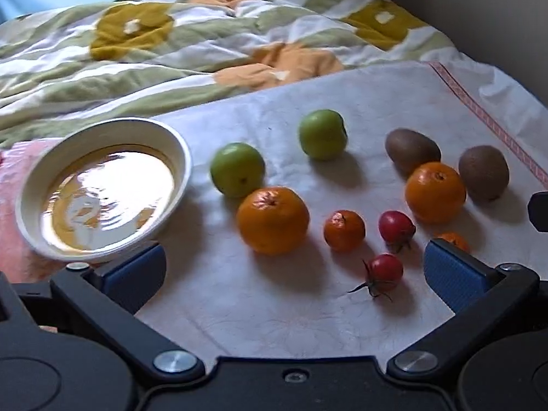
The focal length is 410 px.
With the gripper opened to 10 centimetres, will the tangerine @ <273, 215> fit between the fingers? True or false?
True.
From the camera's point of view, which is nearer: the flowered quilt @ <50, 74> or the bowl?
Weighing the flowered quilt against the bowl for camera distance, the nearer is the bowl.
